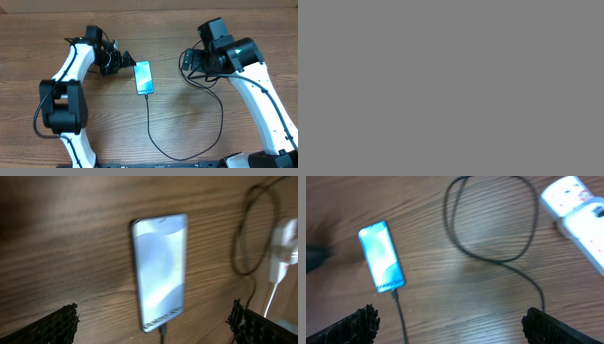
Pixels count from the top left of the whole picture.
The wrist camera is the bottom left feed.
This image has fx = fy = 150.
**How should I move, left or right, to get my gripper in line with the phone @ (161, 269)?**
Right.

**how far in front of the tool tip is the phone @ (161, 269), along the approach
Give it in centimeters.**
9.6 cm.

